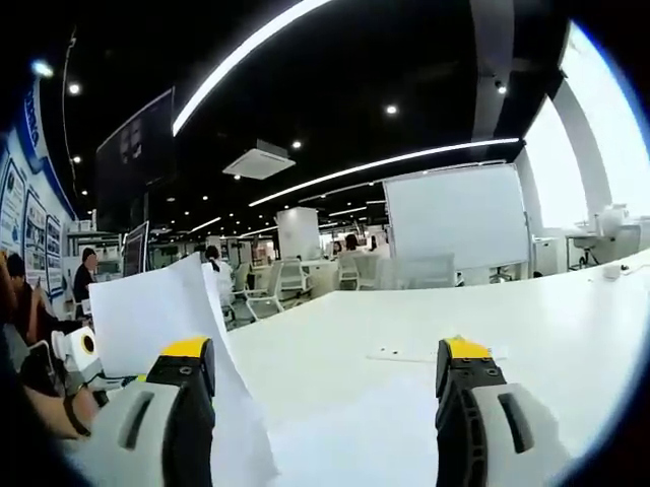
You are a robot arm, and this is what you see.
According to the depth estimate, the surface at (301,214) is 476 cm from the camera.
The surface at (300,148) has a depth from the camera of 346 cm.
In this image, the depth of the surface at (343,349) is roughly 46 cm.
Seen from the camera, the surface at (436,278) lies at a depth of 94 cm.
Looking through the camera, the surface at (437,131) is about 297 cm away.
